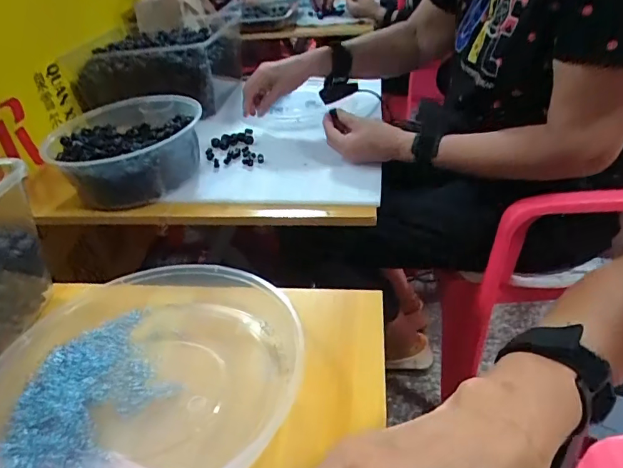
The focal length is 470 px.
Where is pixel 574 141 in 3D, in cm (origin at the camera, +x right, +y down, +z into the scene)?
(30.9, -10.9, 55.2)

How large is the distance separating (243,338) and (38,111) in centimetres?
67.8

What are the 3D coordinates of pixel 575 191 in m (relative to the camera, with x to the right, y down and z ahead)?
(0.357, -0.058, 0.635)

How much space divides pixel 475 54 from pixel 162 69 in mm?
553

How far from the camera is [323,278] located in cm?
80.6

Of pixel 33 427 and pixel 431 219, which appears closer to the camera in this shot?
pixel 33 427

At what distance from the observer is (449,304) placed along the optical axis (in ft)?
2.244

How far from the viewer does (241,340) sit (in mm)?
403

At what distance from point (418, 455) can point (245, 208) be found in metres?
0.499

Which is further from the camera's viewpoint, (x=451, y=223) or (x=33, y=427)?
(x=451, y=223)

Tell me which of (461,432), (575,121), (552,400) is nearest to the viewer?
(461,432)

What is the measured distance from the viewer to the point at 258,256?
0.762m

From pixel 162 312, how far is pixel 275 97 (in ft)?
1.719

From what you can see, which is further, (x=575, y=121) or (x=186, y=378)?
(x=575, y=121)

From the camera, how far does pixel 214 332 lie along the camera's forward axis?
0.415m

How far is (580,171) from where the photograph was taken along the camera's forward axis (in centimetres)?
57.6

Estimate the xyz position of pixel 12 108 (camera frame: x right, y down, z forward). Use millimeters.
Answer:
(-486, -204, 748)

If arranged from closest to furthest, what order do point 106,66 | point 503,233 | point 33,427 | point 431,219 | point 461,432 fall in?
point 461,432
point 33,427
point 503,233
point 431,219
point 106,66

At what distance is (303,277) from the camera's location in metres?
0.799

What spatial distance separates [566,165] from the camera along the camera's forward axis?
22.69 inches

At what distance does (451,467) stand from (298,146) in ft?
2.166

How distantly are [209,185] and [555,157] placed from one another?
0.488 metres

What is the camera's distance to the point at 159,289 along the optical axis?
1.517ft
